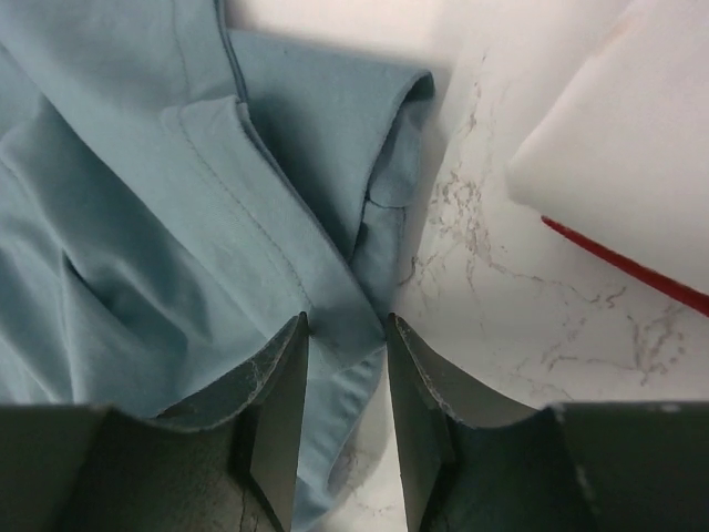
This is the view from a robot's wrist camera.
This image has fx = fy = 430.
Operator: How far is the cloth near (207, 183) beyond where the jaws currently end, along the gripper axis, in inches?
Robot: 1.3 inches
Operator: Need the left-right offset of the cloth near (207, 183) wrt the fingertips. Give it in inches.
Robot: 1.8 inches to the left
